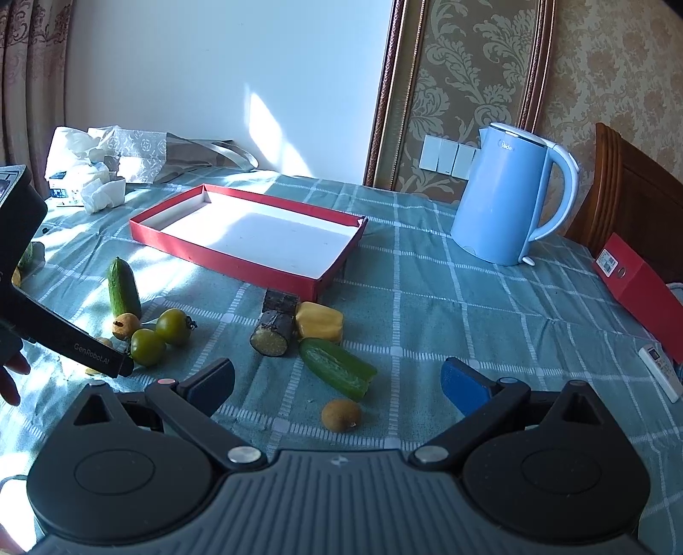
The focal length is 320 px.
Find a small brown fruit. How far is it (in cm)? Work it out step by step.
Pixel: (342, 415)
Edge pixels: (320, 416), (361, 416)
Size in the image = 361 - 320 = 41 px
True size ≈ 3.1 cm
Depth = focal length × true size / size in the image = 320 × 3.1 / 41 = 24.2 cm
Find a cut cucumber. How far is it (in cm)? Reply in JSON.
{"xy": [337, 372], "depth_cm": 25.7}
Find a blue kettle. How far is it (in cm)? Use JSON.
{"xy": [508, 197], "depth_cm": 45.6}
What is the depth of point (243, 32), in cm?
66.8
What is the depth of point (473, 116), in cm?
66.1
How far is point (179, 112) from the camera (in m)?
0.823
